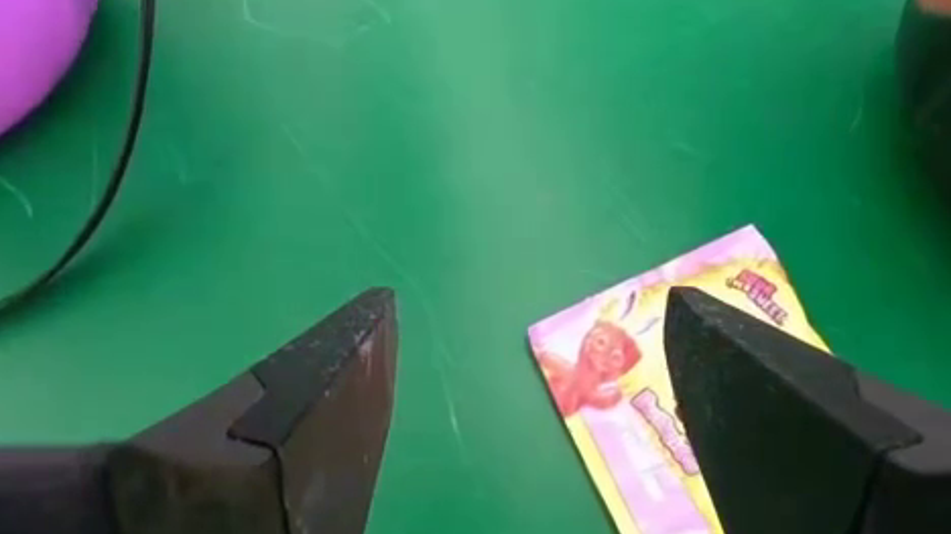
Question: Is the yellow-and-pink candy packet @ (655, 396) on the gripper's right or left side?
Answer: Right.

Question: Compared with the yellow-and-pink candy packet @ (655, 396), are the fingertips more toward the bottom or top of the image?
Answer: Top.

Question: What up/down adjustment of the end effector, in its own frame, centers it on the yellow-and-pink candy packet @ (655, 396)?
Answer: Down: 5.9 cm.

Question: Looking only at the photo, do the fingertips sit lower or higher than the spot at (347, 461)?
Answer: Higher.

